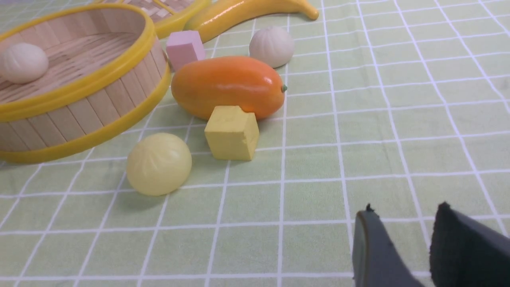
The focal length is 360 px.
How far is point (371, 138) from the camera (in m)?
0.306
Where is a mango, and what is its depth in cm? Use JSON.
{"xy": [229, 85], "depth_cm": 31.2}
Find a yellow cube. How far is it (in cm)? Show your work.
Location: (231, 131)
Edge pixels: (230, 160), (233, 106)
Apparent size = √((233 - 230)² + (160 - 106)²) = 54 px
Actual size ≈ 4.7 cm
Distance from the camera = focal length × actual size / apparent size = 360 × 4.7 / 54 = 31.3 cm
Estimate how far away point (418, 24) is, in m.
0.412
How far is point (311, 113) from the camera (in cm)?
34.4
